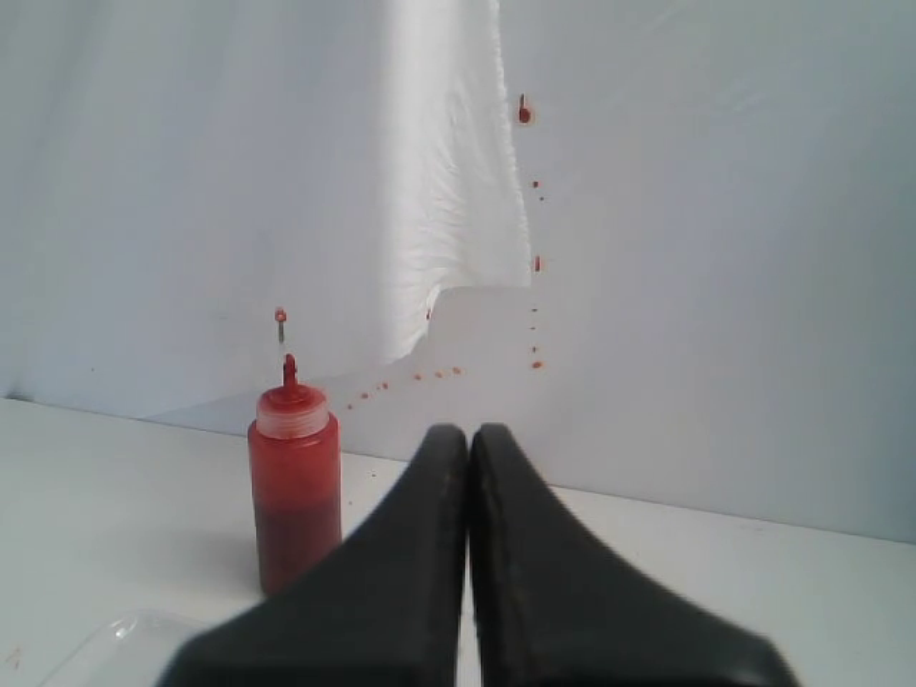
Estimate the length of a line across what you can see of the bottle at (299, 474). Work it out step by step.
Actual size ≈ 6.9 cm
Edges: (251, 476), (340, 474)
Size in pixels = sqrt((340 - 251)^2 + (476 - 474)^2) = 89 px
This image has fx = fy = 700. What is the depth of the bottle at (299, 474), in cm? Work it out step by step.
Depth = focal length * actual size / size in pixels = 700 * 6.9 / 89 = 54.3 cm
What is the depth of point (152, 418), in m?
0.85
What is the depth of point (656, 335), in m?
0.66
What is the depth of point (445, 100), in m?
0.58
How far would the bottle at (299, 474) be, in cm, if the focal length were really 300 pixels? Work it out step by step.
Depth = focal length * actual size / size in pixels = 300 * 6.9 / 89 = 23.3 cm
